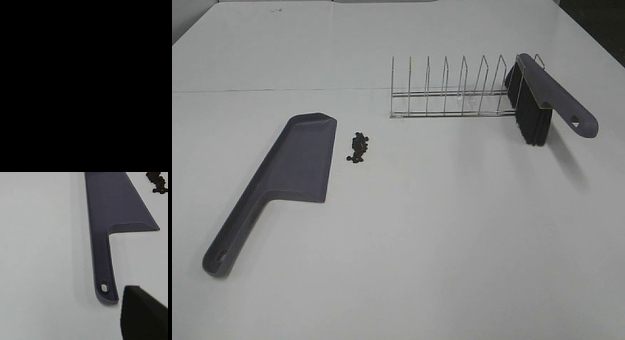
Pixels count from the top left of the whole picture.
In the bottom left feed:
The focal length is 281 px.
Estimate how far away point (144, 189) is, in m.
0.521
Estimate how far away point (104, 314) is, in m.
0.372
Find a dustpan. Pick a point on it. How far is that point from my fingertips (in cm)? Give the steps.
Where the fingertips would meet: pixel (49, 307), depth: about 12.1 cm
Dustpan: pixel (113, 206), depth: about 49.6 cm
Forward = object depth - fingertip depth = 49.6 - 12.1 = 37.5 cm
Right of the fingertips: about 11.3 cm
Down from the fingertips: about -8.0 cm
Straight-line distance = sqrt(forward^2 + right^2 + down^2) = sqrt(37.5^2 + 11.3^2 + (-8.0)^2) = 40.0 cm
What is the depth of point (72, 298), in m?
0.391
